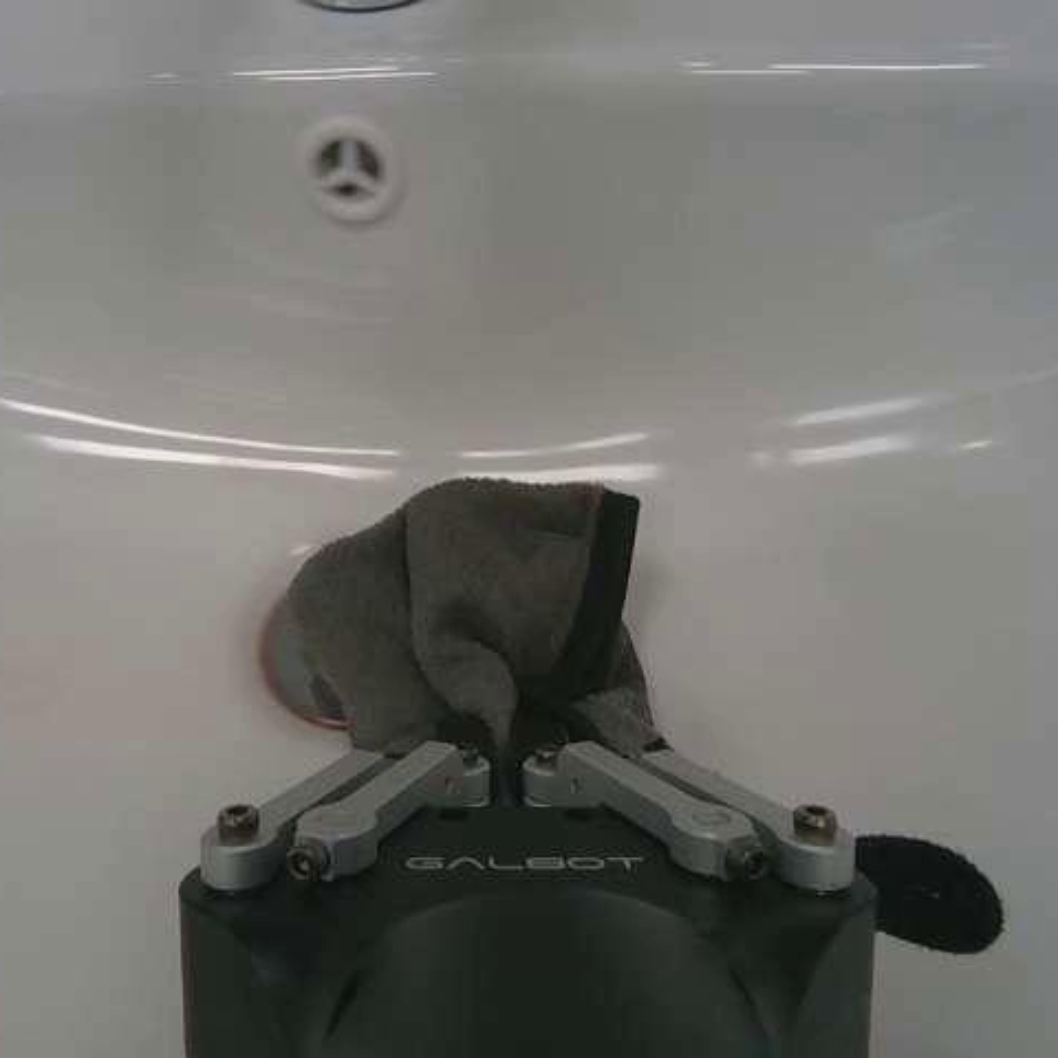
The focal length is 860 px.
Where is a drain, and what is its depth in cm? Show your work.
Pixel: (353, 164)
Opposite edges: (308, 180), (396, 160)
Size in the image = sqrt((396 - 308)^2 + (180 - 160)^2) = 90 px
Physical size: about 2.6 cm
Distance from the camera = focal length * physical size / size in the image = 860 * 2.6 / 90 = 24.8 cm
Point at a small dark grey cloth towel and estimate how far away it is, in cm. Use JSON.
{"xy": [459, 622], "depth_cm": 19.2}
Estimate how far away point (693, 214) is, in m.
0.23
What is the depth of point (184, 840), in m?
0.24
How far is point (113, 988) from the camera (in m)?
0.23
